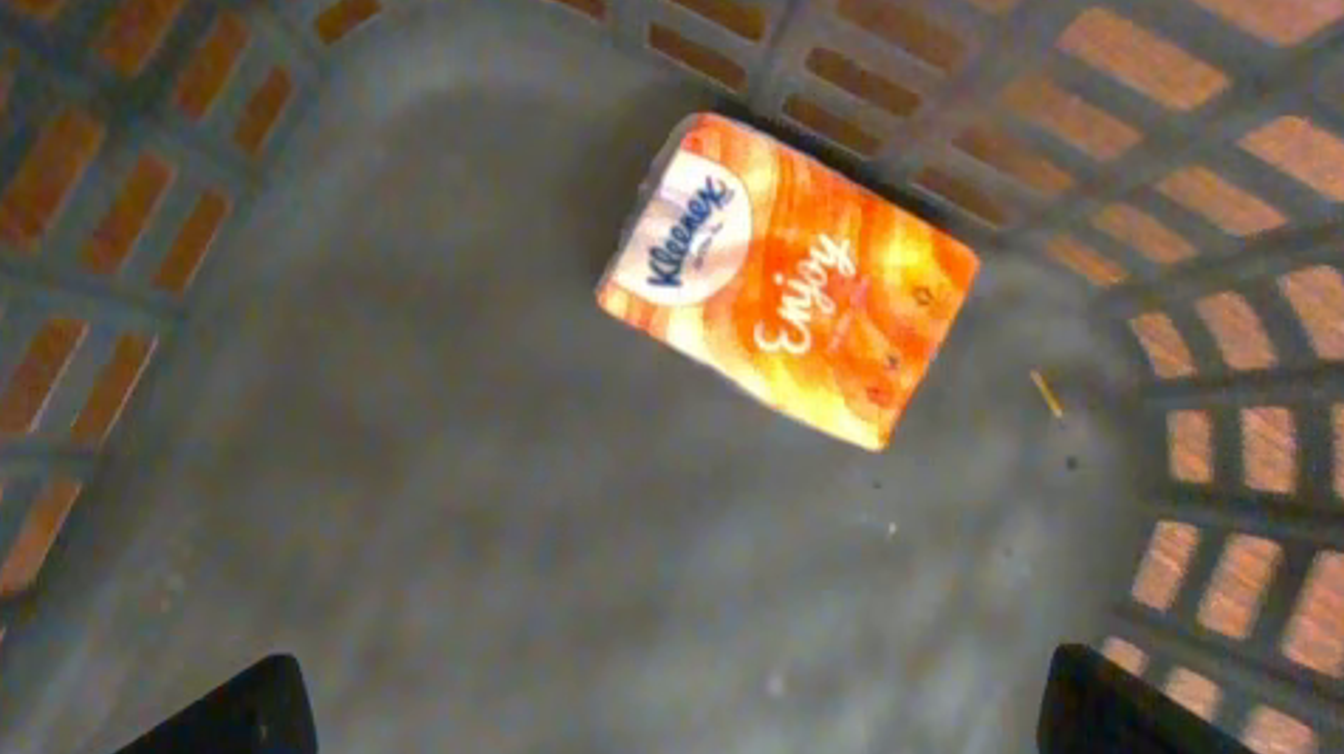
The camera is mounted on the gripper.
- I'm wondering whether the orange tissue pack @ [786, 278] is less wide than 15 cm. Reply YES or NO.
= YES
